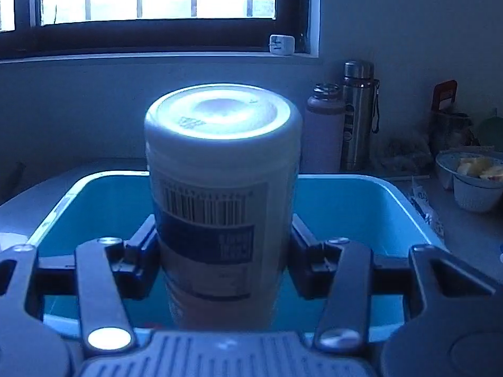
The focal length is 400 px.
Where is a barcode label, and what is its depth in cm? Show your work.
Position in the image: (190, 205)
Endpoints: (163, 201), (246, 212)
Size in pixels = √((246 - 163)² + (212 - 201)²) = 84 px
Actual size ≈ 2.1 cm
Depth = focal length × actual size / size in pixels = 400 × 2.1 / 84 = 10.0 cm
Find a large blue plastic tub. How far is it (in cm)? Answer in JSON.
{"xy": [107, 203], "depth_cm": 38.1}
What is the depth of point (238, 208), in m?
0.093
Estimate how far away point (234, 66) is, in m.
0.846
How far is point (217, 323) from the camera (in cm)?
10.8
